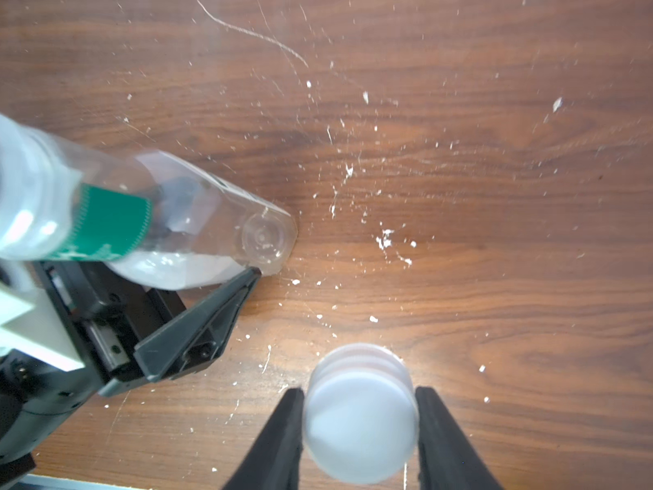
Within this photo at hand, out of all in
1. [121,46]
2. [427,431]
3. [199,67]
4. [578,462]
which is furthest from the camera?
[121,46]

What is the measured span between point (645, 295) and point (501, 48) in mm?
234

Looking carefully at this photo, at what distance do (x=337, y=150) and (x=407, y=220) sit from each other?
9.2cm

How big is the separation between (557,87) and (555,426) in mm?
273

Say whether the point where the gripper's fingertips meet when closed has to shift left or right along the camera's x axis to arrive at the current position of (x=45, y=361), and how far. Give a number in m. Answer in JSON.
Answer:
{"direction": "left", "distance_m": 0.149}

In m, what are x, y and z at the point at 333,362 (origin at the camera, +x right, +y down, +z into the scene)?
(0.003, 0.035, 0.086)

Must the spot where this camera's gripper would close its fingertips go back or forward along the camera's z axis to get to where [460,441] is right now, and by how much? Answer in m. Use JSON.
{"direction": "back", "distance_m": 0.029}

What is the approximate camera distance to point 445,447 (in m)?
0.063

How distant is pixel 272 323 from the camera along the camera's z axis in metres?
0.267

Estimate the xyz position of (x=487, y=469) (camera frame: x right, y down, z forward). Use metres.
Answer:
(0.036, 0.047, 0.058)

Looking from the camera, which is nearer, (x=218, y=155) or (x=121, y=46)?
(x=218, y=155)

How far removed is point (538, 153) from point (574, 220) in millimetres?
62

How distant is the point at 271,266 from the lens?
9.68 inches

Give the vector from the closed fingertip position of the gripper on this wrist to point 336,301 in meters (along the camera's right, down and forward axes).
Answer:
(0.002, -0.002, 0.161)

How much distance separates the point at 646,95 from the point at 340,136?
0.866ft

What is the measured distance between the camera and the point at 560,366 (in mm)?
216

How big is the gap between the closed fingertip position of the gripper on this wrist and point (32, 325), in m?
0.160

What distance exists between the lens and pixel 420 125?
250 mm

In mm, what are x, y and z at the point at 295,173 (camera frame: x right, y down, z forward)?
(-28, -65, 272)

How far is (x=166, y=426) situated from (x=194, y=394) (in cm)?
4.2

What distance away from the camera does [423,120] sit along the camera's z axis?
249 mm

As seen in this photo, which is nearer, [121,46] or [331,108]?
[331,108]

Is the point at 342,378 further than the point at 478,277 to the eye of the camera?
No

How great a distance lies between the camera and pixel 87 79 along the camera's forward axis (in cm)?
33.0

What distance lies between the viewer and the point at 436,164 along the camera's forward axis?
0.800ft

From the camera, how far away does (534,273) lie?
22.3 cm

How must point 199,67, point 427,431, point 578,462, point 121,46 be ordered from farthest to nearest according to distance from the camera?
point 121,46
point 199,67
point 578,462
point 427,431
